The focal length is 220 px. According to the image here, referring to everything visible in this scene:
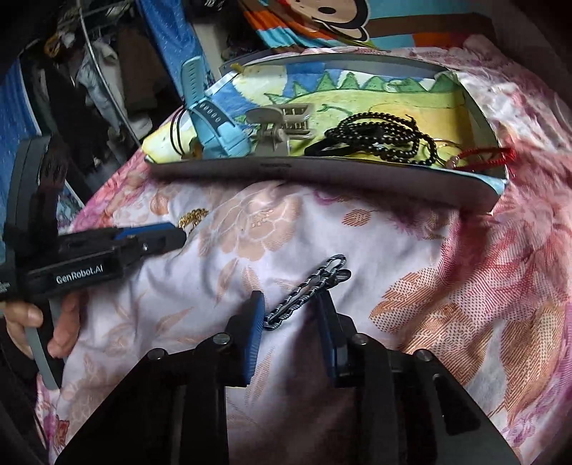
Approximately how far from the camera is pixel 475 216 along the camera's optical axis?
0.113m

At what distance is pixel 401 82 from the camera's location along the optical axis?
20.1 cm

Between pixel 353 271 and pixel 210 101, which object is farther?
pixel 210 101

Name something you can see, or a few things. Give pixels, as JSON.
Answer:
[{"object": "black-and-white braided cord bracelet", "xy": [304, 290]}]

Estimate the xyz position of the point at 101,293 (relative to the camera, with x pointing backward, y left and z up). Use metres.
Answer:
(-0.138, 0.163, -0.045)

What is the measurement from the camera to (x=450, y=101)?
156 mm

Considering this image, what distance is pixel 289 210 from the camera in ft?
0.475

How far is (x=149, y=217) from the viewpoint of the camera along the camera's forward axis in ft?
0.611

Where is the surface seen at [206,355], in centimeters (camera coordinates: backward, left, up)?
(-6.6, 2.8, -4.0)

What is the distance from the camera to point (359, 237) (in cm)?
13.1

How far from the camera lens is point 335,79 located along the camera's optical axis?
23.9cm

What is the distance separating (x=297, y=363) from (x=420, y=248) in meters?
0.102

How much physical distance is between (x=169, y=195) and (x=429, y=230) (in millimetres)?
229

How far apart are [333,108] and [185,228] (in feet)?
0.636

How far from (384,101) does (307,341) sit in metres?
0.250

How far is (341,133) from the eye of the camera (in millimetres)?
158

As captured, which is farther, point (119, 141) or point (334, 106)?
point (119, 141)

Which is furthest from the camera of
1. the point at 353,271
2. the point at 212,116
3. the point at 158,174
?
the point at 158,174
